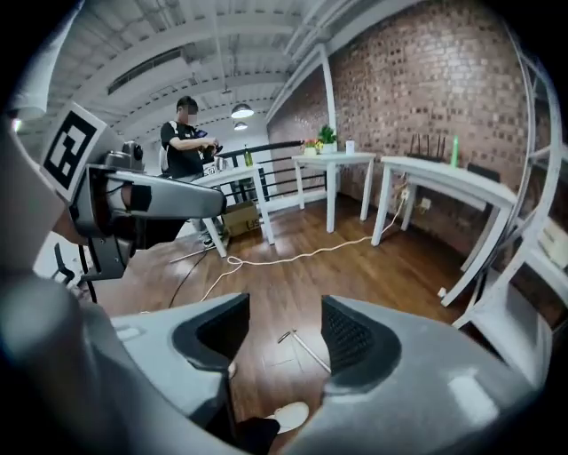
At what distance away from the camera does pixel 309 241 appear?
4.135ft

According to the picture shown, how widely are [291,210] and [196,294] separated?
4.965ft

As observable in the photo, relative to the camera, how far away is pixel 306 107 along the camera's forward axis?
213.4 cm

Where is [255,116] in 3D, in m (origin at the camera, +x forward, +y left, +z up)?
(4.913, 1.343, 4.901)

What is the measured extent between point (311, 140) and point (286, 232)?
95.3 cm

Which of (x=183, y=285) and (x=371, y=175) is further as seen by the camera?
(x=371, y=175)

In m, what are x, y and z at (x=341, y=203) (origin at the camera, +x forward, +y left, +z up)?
(1.871, -0.818, 0.341)

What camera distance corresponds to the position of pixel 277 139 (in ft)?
14.846

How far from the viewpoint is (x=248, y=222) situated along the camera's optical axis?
151.6 cm

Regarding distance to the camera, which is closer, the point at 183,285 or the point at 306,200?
the point at 183,285

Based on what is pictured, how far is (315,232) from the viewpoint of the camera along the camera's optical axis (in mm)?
1363

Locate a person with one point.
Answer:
(186, 147)

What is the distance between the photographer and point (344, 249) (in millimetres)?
1092

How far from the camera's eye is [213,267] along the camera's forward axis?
3.670 feet

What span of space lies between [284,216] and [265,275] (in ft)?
3.154

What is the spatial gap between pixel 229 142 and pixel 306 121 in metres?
4.564

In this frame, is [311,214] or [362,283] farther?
[311,214]

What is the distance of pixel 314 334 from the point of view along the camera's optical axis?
1.901 feet
